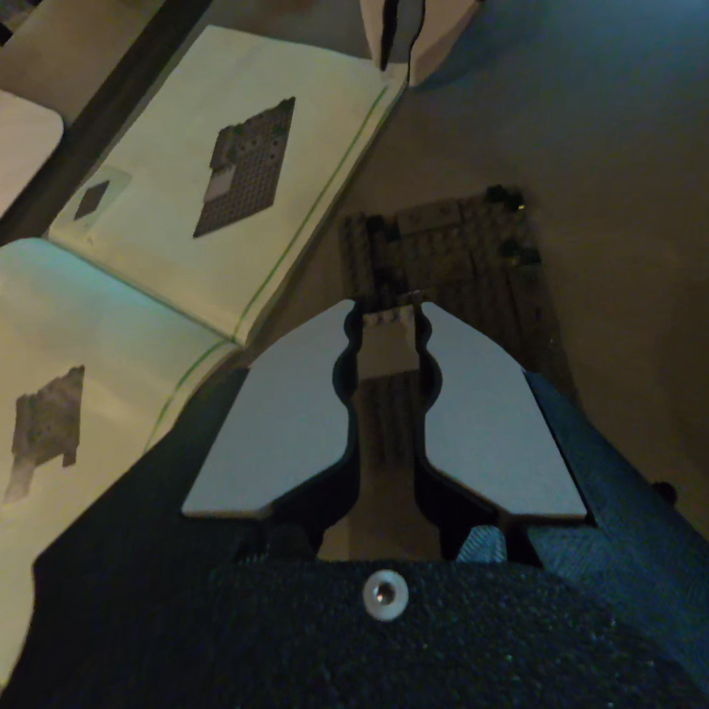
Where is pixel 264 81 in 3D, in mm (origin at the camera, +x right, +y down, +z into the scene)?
(-59, -189, 258)

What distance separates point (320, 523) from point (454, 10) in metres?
0.229

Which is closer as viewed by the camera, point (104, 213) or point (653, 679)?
point (653, 679)

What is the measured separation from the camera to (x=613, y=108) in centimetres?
18.2

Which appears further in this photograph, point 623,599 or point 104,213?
point 104,213

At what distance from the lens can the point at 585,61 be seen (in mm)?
193

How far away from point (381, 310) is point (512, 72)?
164 millimetres

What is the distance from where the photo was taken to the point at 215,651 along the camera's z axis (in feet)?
0.158

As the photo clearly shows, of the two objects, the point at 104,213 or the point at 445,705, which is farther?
the point at 104,213

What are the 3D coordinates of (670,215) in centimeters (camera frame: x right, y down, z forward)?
(15.2, -6.7, 16.3)

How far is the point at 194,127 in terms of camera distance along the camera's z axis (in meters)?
0.265

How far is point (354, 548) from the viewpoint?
0.575ft

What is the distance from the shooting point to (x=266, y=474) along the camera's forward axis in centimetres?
7.2

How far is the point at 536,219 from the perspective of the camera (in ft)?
0.597

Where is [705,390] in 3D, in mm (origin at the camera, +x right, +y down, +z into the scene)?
(148, 14, 145)

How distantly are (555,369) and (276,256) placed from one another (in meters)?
0.158

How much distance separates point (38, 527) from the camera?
223mm

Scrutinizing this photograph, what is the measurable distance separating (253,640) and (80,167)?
13.80 inches

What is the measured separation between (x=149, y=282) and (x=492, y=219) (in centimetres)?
20.4

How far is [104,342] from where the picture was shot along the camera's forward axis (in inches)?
8.60
